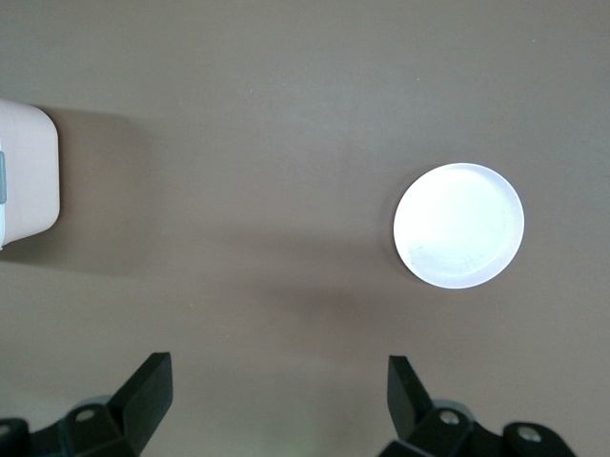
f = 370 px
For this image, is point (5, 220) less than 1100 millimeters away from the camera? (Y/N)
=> Y.
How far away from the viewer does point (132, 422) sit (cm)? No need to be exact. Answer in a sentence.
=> The range from the camera to point (132, 422) is 12 centimeters.
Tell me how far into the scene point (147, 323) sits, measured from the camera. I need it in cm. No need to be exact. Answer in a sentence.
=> The estimated depth of point (147, 323) from the camera is 62 centimeters.
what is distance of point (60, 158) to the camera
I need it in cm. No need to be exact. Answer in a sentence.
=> From the viewpoint of this photo, point (60, 158) is 58 centimeters away.
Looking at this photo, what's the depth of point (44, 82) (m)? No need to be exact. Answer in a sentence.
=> The estimated depth of point (44, 82) from the camera is 0.56 meters.
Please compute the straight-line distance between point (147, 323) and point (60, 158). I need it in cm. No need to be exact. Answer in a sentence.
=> Point (60, 158) lies at a distance from point (147, 323) of about 30 centimeters.
